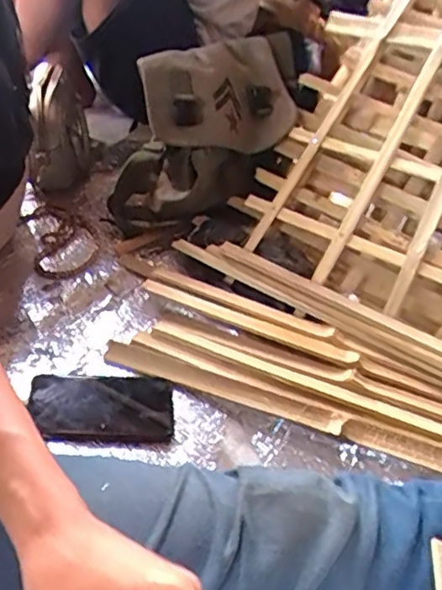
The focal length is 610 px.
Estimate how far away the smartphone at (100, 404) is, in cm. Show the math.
Edge pixels: (27, 408), (173, 411)
True size across the line of sight ≈ 16.1 cm
Apparent size = √((173 - 27)² + (411 - 408)²) = 146 px
Depth = focal length × true size / apparent size = 610 × 16.1 / 146 = 67.3 cm
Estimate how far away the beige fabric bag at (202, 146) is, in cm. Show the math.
Edge pixels: (286, 33), (125, 234)
True size across the line of sight ≈ 37.6 cm
Apparent size = √((286 - 125)² + (234 - 33)²) = 258 px
Depth = focal length × true size / apparent size = 610 × 37.6 / 258 = 88.9 cm
